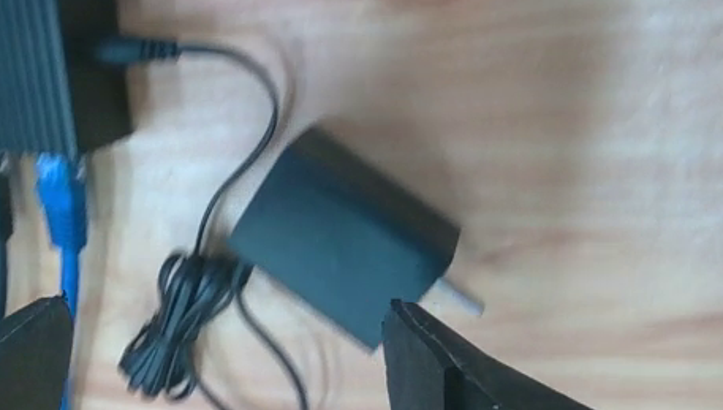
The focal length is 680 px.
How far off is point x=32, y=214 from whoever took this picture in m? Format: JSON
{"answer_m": 0.217}

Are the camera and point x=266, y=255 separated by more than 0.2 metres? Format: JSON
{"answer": false}

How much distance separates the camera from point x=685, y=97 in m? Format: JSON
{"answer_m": 0.164}

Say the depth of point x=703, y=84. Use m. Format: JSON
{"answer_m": 0.162}

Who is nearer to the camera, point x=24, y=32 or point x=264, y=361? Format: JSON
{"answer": "point x=24, y=32"}

